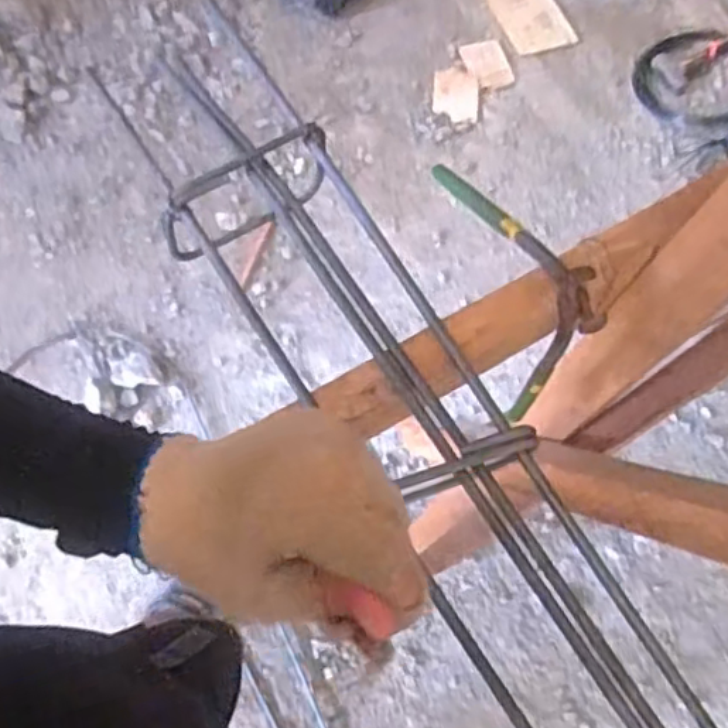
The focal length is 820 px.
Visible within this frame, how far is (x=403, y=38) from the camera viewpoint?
2.134 meters

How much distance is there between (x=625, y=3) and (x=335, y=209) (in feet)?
3.297

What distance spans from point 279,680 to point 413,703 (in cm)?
23.3

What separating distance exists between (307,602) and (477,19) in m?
2.133

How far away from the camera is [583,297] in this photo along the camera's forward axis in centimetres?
58.2

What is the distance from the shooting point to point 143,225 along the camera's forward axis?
1.808 metres

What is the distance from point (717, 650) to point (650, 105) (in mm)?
1309

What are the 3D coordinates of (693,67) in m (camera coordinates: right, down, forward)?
(0.788, -0.701, 2.126)

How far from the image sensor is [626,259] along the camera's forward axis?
2.092 ft

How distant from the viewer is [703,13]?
7.278 ft

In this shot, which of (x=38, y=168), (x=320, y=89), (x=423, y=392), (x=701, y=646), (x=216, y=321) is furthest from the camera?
(x=320, y=89)

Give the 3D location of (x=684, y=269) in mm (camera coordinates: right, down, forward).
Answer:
(229, -65, 613)

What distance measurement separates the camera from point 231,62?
6.931 feet

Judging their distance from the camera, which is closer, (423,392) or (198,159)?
(423,392)

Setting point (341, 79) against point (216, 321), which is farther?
point (341, 79)

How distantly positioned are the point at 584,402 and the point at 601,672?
1.095ft

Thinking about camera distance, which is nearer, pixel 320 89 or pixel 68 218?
pixel 68 218

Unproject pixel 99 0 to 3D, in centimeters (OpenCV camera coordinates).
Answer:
(-69.0, -93.1, 223.9)

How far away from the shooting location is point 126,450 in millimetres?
389

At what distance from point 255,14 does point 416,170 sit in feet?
2.086

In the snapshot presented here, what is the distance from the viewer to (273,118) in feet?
6.742

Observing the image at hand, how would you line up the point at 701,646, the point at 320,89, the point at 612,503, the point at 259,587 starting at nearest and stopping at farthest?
the point at 259,587 < the point at 612,503 < the point at 701,646 < the point at 320,89

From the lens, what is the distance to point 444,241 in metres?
1.859
